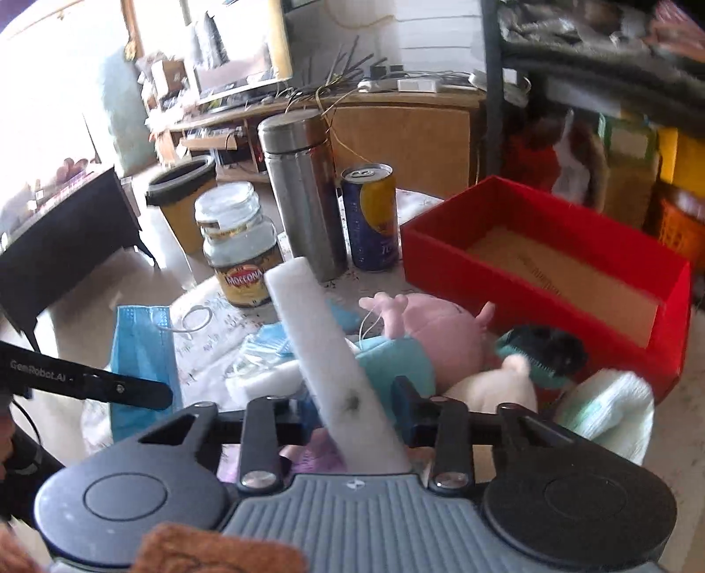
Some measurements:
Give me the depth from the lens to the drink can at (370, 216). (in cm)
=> 31.6
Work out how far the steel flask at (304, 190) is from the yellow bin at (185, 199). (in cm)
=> 77.0
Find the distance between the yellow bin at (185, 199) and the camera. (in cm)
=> 86.8
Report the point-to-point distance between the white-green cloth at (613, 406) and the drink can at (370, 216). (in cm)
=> 26.5
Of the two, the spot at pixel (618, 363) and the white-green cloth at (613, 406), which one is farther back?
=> spot at pixel (618, 363)
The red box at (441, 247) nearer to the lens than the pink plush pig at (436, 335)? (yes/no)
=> No.
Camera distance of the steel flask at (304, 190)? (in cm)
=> 29.6
